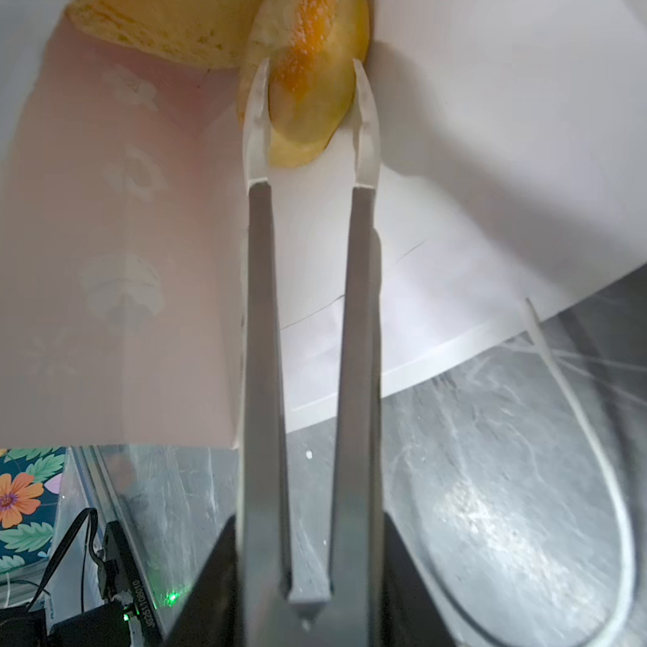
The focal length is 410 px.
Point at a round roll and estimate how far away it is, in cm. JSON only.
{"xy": [312, 23], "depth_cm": 16.1}
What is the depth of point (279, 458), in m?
0.08
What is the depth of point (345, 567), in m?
0.07
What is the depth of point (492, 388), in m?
0.15
